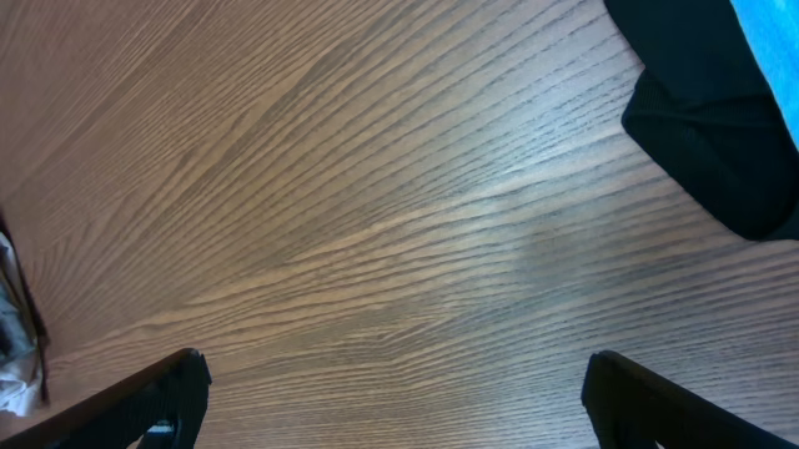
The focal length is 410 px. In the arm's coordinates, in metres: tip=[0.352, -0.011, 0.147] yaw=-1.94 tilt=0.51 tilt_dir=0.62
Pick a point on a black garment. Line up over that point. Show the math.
Black garment: at (700, 119)
Where the gripper would land: (511, 245)
Error right in the picture ≈ 0.081 m
Error up in the picture ≈ 0.068 m
Picture right, in the arm's axes = (cos(yaw), sin(yaw)) = (cos(-1.94), sin(-1.94)) = (-0.361, -0.933)
Picture up, in the arm's axes = (-sin(yaw), cos(yaw)) = (0.933, -0.361)
Move = error right * picture right + error up * picture up = 0.081 * (-0.361, -0.933) + 0.068 * (0.933, -0.361) = (0.034, -0.100) m
Target = tip + move = (0.352, -0.011) + (0.034, -0.100) = (0.386, -0.111) m
Length of the move = sqrt(0.034^2 + (-0.100)^2) = 0.106 m
Lined up already (within 0.02 m)? 0.106 >= 0.02, so no
